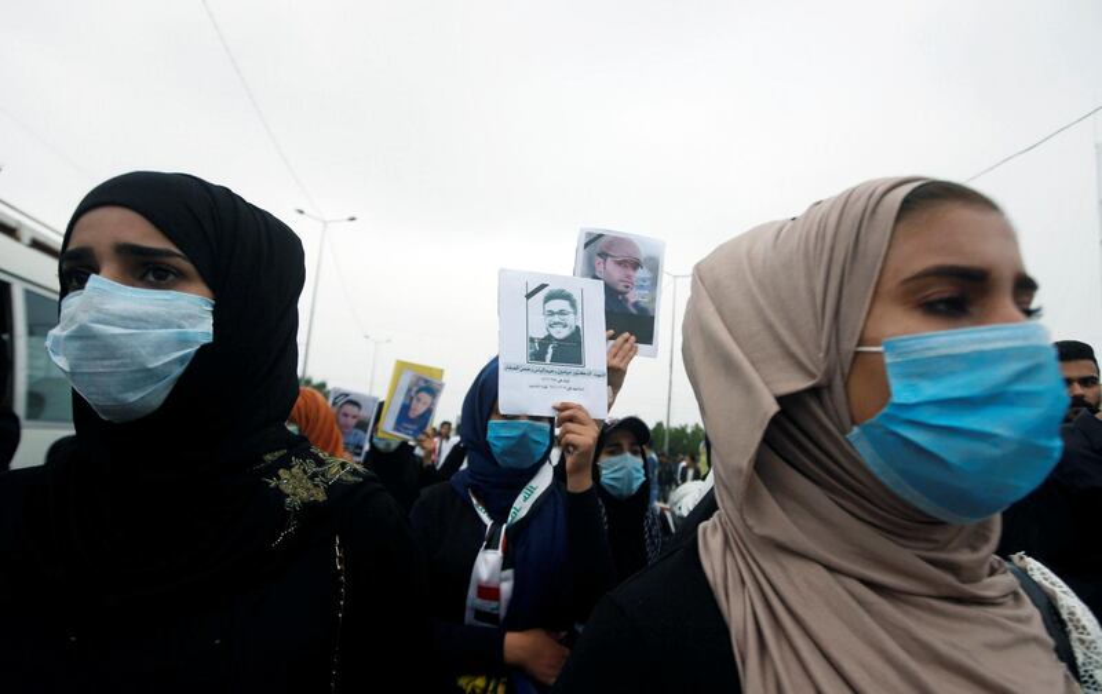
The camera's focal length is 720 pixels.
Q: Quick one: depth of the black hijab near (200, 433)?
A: approximately 784 mm
